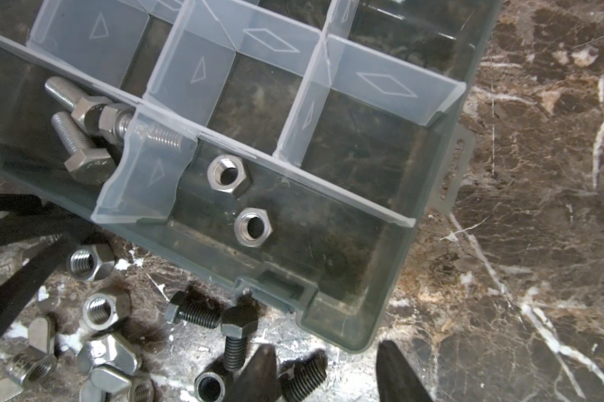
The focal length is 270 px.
Input: Does aligning the hand with the dark nut at pixel (210, 389) involve moving right? True or false?
Output: false
Input: Suppose you drive the end effector forward by 0.9 inches. Would you still come up short of the dark nut at pixel (210, 389)? True or false?
Output: true
Input: Could you work out the full three-part move from my fingertips to the black screw at pixel (303, 380)? A rough figure will do. Tell me briefly.
Output: 1 inch left, 3 inches down and 2 inches forward to reach the black screw at pixel (303, 380).
Input: in gripper-cam coordinates, is the dark nut at pixel (210, 389) an up move or a down move? Tell me briefly.
Output: Camera frame says down.
